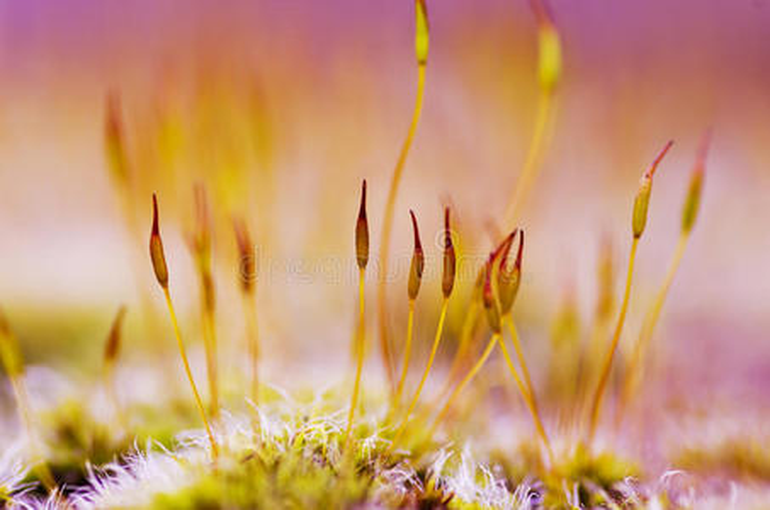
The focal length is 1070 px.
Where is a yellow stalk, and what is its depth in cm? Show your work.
Position in the image: (388, 223)
Opposite edges: (391, 390), (418, 63)
Span in the image = sqrt((418 - 391)^2 + (390 - 63)^2) = 328 px
Real span: about 1.3 cm
Distance from the camera = focal length * real span / span in the image = 1070 * 1.3 / 328 = 4.2 cm
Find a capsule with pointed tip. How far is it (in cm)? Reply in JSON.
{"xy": [696, 187], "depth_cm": 4.1}
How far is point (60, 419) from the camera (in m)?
0.05
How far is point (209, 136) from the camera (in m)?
0.06
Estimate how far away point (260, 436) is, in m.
0.04
